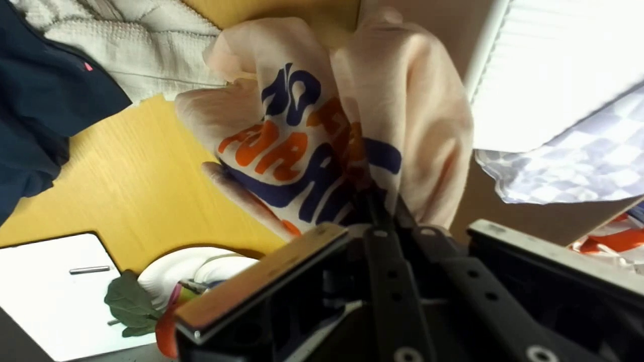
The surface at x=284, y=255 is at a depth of 11.2 cm.
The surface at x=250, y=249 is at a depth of 62.2 cm.
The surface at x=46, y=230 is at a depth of 54.0 cm.
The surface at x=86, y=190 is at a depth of 51.1 cm.
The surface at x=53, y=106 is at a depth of 36.1 cm.
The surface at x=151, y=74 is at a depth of 39.2 cm.
